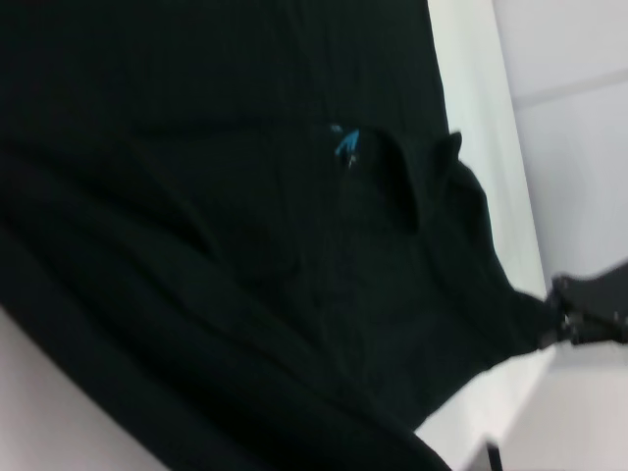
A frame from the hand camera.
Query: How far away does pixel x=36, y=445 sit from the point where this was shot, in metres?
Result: 0.172 metres.
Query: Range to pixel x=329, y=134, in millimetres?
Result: 359 millimetres.
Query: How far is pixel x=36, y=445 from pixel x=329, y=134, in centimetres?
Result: 24.1 centimetres.
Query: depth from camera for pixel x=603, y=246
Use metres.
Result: 0.864 metres.
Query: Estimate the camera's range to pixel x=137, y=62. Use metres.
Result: 0.236 metres.
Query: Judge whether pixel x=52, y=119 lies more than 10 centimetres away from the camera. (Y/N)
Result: Y.
